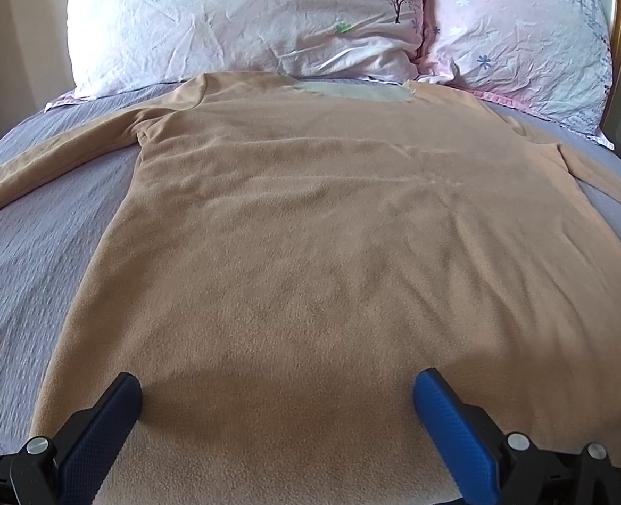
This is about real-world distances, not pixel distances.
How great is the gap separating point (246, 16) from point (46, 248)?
0.34 m

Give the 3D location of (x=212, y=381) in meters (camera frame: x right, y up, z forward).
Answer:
(-0.033, -0.044, 0.103)

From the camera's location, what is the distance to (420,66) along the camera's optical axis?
41.8 centimetres

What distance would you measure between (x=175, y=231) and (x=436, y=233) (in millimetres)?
136

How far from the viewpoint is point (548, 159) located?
263 millimetres

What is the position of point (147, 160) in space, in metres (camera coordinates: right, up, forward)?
(-0.110, 0.066, 0.200)

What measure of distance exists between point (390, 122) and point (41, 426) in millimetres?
320

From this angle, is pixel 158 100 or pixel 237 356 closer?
pixel 237 356

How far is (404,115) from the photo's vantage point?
0.976 feet

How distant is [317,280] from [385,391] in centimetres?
5.5

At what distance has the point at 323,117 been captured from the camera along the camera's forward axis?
0.27 metres

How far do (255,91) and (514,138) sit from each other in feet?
0.95

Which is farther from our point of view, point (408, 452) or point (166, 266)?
point (166, 266)

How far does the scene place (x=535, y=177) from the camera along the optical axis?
0.795ft

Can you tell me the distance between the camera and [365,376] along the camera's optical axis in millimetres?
109

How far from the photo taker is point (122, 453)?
79 mm

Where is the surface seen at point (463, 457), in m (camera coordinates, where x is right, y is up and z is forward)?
(0.042, -0.053, 0.068)

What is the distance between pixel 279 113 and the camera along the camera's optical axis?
269mm

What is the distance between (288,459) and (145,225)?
129mm

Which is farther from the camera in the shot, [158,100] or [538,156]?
[158,100]

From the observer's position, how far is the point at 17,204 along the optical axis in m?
0.18

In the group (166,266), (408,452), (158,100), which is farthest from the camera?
(158,100)

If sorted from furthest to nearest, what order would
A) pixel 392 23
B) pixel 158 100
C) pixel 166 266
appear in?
1. pixel 392 23
2. pixel 158 100
3. pixel 166 266
